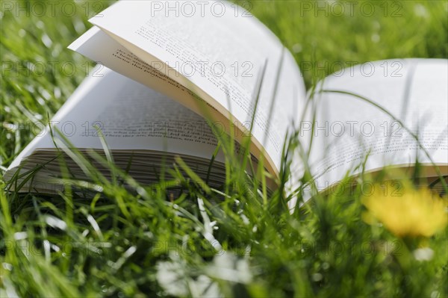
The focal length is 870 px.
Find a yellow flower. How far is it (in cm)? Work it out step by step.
Location: (407, 211)
Edge pixels: (364, 204), (446, 216)
Size in the image = sqrt((446 - 364)**2 + (216 - 204)**2) = 83 px
Real size ~ 3.8 cm
Distance from the camera = focal length * real size / size in the image = 870 * 3.8 / 83 = 39.8 cm
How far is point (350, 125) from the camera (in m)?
0.552
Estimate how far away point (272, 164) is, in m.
0.486
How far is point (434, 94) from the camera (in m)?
0.572
